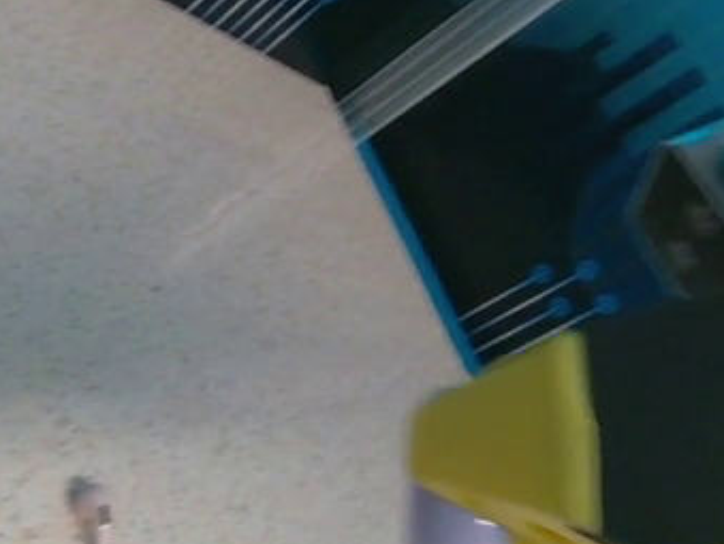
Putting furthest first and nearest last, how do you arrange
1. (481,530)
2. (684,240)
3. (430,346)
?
(430,346), (684,240), (481,530)

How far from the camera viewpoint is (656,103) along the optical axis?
0.794 m

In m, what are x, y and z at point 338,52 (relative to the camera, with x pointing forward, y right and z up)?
(0.837, -0.025, 0.220)

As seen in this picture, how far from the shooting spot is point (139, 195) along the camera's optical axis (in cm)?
48.7

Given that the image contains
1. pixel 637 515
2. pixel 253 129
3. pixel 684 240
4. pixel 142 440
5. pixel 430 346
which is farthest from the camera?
pixel 430 346

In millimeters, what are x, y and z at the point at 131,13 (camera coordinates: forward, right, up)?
(606, -172, 193)

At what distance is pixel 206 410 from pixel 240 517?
0.058 meters

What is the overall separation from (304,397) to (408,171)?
439 millimetres

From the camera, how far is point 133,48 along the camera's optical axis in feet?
1.905

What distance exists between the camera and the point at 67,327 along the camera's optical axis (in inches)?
14.87

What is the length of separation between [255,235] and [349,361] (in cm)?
11.2

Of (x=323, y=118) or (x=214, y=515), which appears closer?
(x=214, y=515)

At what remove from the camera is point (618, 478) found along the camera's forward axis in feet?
0.454

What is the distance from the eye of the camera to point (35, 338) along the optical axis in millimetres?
358

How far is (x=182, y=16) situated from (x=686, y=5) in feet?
1.497

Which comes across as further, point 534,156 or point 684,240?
point 534,156

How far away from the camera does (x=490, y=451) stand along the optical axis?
0.494ft

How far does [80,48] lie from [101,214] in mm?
140

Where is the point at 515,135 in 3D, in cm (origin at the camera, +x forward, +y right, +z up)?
(85.6, 15.1, 13.7)

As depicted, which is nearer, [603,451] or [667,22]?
[603,451]

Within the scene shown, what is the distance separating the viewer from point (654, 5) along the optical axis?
2.639 ft

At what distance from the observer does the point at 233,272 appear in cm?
53.1

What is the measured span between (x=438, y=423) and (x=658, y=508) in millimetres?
41
